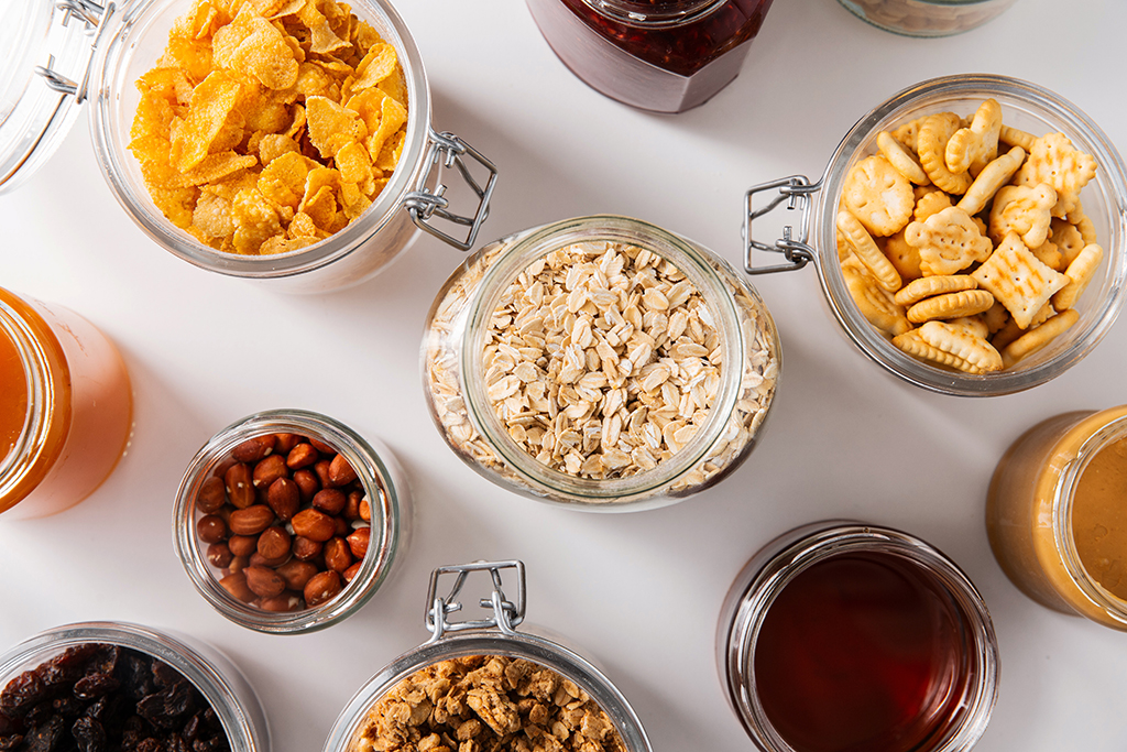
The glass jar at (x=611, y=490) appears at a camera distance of 31 cm.
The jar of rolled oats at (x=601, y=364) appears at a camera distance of 32 cm.
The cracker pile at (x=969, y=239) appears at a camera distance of 35 cm.
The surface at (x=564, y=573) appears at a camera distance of 41 cm.
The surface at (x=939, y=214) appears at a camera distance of 34 cm.
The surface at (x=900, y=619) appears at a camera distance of 39 cm.
